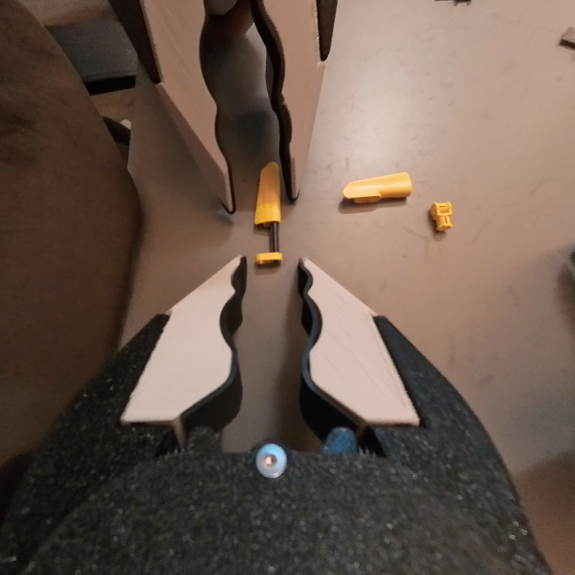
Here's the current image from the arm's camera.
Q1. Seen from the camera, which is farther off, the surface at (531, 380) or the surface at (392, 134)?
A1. That's the surface at (392, 134).

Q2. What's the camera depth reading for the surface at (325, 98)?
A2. 7.2in or so.

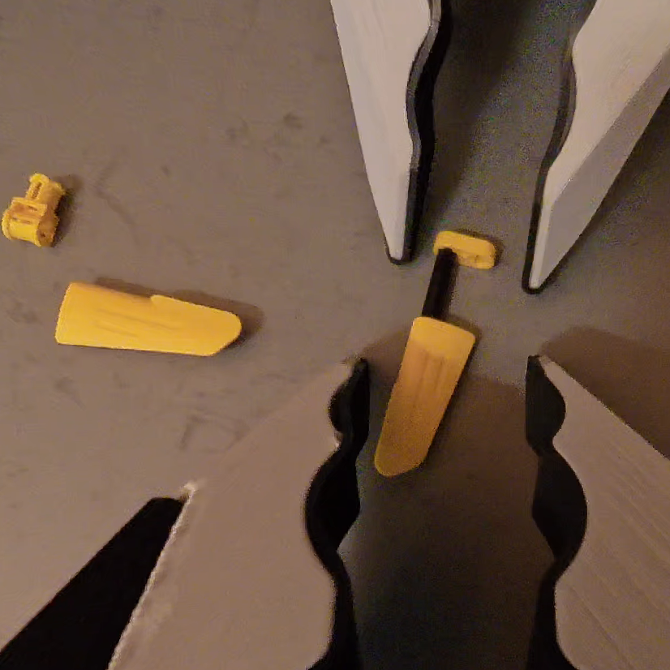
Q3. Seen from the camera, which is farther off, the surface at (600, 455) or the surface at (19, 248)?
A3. That's the surface at (19, 248).

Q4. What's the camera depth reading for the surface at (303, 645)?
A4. 2.8in or so.

